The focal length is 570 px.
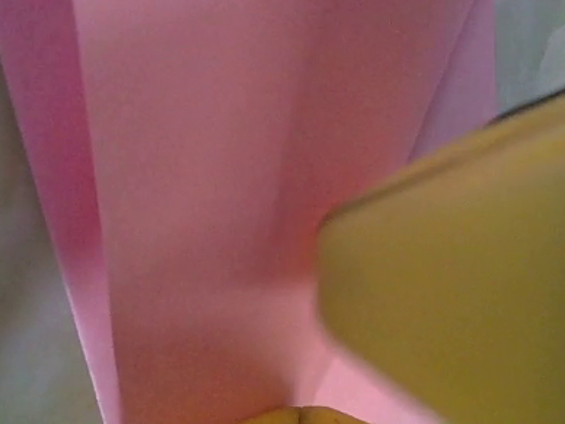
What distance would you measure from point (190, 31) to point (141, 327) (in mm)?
37

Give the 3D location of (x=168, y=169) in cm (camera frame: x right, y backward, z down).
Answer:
(-1.4, -7.1, -0.5)

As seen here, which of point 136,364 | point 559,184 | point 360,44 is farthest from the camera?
point 360,44

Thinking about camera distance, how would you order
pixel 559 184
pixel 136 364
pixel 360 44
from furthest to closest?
pixel 360 44 > pixel 136 364 > pixel 559 184

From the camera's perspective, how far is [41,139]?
6.2 centimetres

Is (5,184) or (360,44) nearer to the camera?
(5,184)

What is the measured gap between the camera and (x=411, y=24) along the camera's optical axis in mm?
101

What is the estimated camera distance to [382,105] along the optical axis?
9.8 centimetres

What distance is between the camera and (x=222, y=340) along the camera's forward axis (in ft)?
0.262

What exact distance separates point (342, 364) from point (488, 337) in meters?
0.050

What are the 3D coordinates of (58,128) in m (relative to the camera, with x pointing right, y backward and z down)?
(-0.024, -0.062, -0.009)

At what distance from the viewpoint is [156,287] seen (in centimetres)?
7.2

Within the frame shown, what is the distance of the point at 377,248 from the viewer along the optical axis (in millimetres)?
62

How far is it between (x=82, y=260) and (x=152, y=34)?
0.028 metres

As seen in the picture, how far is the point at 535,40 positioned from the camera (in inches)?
5.31

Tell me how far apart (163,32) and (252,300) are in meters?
0.038

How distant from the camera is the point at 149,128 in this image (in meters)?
0.069

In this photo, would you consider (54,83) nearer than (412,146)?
Yes

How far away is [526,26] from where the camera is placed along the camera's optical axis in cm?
13.1

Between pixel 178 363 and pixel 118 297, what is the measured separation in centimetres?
1.3

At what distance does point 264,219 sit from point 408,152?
3.7cm

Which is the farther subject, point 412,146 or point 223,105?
point 412,146

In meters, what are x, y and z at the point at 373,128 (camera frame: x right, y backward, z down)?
(0.016, -0.097, -0.014)
